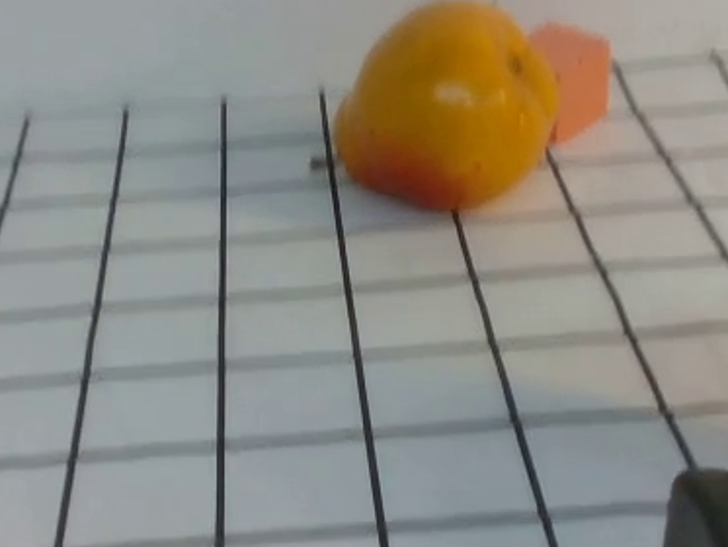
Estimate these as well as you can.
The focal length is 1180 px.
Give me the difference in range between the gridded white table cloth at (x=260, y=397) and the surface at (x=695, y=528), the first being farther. 29.4 cm.
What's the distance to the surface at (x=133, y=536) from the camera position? 35.1 cm.
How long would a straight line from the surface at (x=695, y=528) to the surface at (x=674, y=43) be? 52.7 cm.
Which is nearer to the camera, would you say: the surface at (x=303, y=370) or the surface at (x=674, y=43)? The surface at (x=303, y=370).
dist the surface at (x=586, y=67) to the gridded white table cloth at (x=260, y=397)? 22.6 cm.
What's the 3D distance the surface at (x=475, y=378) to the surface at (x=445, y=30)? 13.9 cm.
